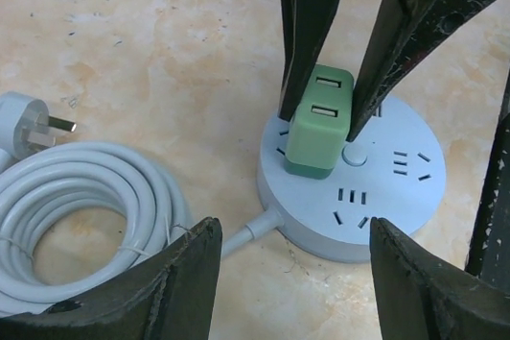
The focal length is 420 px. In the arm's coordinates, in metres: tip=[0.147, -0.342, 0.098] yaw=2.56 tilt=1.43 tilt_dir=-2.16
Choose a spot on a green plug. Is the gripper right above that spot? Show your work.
Green plug: at (319, 124)
Spot straight below the gripper: (280, 296)
Error right in the image: about 0.013 m
Error up in the image: about 0.057 m
Image right, in the arm's axes = (cos(yaw), sin(yaw)) = (cos(2.56), sin(2.56)) = (-0.836, 0.549)
Image up, in the arm's axes = (-sin(yaw), cos(yaw)) = (-0.549, -0.836)
Move = error right * image right + error up * image up = 0.013 * (-0.836, 0.549) + 0.057 * (-0.549, -0.836) = (-0.042, -0.041) m
New position = tip + move = (0.147, -0.342) + (-0.042, -0.041) = (0.105, -0.383) m
Distance to move = sqrt((-0.042)^2 + (-0.041)^2) = 0.059 m
Lined up (within 0.02 m)? 0.059 >= 0.02, so no
